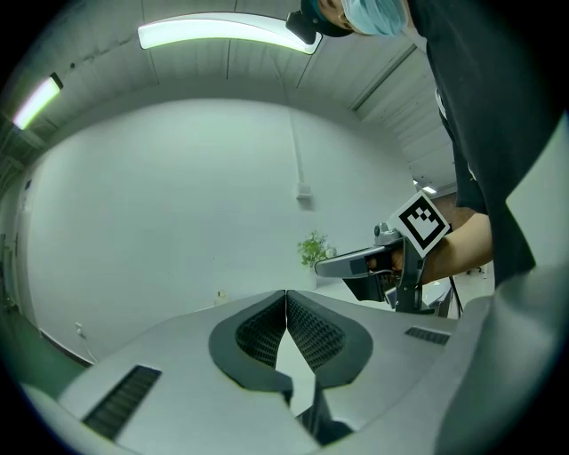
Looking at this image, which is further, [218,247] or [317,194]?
[317,194]

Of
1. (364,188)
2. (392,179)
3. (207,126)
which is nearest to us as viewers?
(207,126)

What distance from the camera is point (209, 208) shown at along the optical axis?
67.4cm

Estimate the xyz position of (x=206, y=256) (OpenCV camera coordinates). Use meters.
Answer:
(-0.411, 0.159, 0.632)

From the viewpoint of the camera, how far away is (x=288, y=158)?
0.87m

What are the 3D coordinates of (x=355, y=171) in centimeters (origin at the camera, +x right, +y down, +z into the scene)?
(61.5, -48.8, 106.2)

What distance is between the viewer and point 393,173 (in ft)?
4.27

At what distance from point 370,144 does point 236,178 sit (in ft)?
4.95

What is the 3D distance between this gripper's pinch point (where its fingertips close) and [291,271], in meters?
0.68

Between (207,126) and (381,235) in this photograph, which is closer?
(381,235)

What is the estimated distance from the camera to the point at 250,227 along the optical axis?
0.72 metres

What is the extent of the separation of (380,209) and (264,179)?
3.469 ft

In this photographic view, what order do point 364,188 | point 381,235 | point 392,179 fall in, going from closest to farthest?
point 381,235 < point 364,188 < point 392,179

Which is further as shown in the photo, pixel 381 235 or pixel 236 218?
pixel 236 218

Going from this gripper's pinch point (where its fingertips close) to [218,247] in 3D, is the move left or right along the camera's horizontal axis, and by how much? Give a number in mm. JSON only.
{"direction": "left", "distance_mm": 361}

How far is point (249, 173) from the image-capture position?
0.77 meters

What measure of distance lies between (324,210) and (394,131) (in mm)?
2247

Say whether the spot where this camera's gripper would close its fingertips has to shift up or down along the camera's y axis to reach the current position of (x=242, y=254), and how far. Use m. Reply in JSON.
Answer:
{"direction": "down", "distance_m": 0.099}

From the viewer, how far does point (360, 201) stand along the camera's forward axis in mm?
1016

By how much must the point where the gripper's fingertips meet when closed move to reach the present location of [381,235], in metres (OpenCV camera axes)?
(0.127, -0.039, 0.055)

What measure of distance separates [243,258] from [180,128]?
1.00 meters

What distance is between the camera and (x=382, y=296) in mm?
164

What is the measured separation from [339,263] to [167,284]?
82.7 cm

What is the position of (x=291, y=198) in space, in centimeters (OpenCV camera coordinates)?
(3.5, -17.1, 82.4)

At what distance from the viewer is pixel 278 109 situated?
0.94 meters

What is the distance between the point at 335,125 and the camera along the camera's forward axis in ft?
3.65

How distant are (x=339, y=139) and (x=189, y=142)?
1.23 m
